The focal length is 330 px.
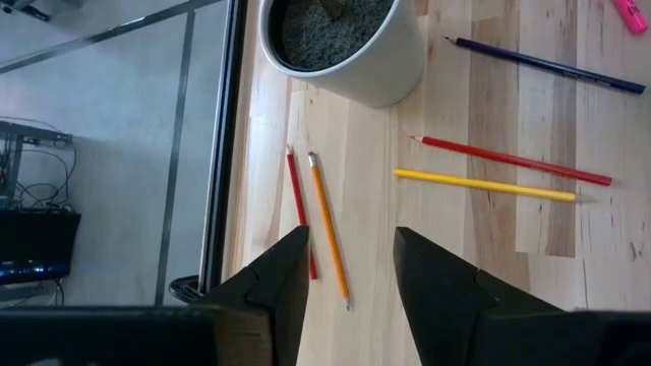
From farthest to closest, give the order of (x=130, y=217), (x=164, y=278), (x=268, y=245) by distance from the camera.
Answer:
(x=130, y=217) → (x=164, y=278) → (x=268, y=245)

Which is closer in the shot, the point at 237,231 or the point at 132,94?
the point at 237,231

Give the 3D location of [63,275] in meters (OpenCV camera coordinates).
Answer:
(-1.904, 0.644, 2.347)

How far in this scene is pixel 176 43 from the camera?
2.10m

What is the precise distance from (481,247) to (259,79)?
0.36 meters

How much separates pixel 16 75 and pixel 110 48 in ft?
5.42

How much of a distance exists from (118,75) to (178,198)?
3.905 ft

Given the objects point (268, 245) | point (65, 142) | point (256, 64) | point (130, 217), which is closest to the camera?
point (268, 245)

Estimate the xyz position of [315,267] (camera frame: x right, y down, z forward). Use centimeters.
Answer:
(-1.4, 9.9, 39.6)

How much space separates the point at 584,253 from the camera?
0.27m

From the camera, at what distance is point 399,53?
0.28 m

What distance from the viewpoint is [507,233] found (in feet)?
0.99

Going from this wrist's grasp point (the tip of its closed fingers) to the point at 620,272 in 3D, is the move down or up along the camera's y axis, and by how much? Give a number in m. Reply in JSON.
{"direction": "down", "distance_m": 0.051}

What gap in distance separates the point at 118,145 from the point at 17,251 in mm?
908

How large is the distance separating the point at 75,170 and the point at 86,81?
71.3cm

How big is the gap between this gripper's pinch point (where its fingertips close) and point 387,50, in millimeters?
198

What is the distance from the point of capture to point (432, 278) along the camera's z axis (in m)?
0.08

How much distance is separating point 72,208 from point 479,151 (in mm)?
3000

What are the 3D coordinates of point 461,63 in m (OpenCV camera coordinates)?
(0.138, -0.126, 0.339)

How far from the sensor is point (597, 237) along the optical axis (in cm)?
27.0

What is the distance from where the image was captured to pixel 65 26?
113.40 inches

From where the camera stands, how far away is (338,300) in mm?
378

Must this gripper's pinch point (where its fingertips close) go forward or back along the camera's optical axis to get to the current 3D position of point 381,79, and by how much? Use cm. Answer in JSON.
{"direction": "forward", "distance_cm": 18.6}

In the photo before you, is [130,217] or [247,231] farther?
[130,217]

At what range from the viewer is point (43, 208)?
254.0cm

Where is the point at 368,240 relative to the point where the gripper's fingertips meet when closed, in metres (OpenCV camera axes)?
(0.035, 0.042, 0.258)
